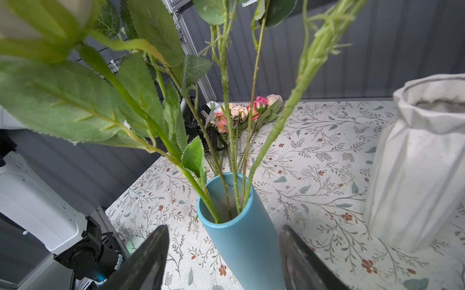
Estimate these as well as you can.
Ranking the objects by how close they appear to the image's bottom edge, closest first, does the long green stem at <264, 21> rank above the blue vase at <244, 238>?
no

With y measured upward from the image's bottom edge, is the y of the long green stem at <264, 21> less than the y of the blue vase at <244, 238>?
no

Moving leftward in the image from the blue vase at <244, 238>, is the gripper heading away from or toward the white ribbed vase at <417, 182>?
away from

Suppose the white ribbed vase at <417, 182> is to be moved into the long green stem at <264, 21>'s column of the photo. Is the needed shift toward the left?
yes

